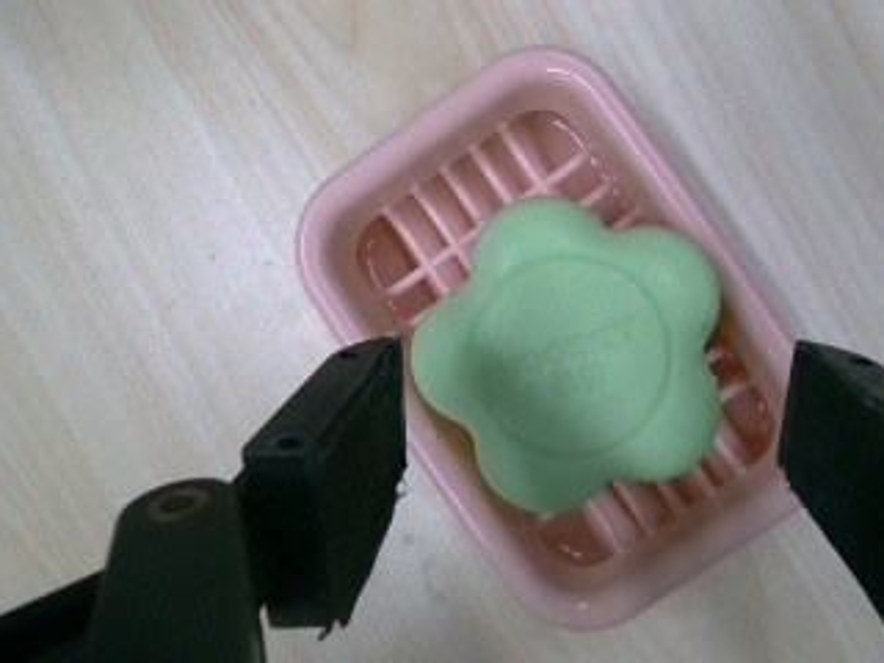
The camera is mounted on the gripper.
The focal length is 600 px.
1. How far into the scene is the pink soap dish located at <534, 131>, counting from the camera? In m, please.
Roughly 0.150 m.
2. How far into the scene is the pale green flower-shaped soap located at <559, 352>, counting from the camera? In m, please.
Roughly 0.116 m.
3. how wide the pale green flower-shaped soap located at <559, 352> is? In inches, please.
Roughly 2.3 in.
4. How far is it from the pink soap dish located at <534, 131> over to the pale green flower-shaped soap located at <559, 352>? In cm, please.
Roughly 6.4 cm.
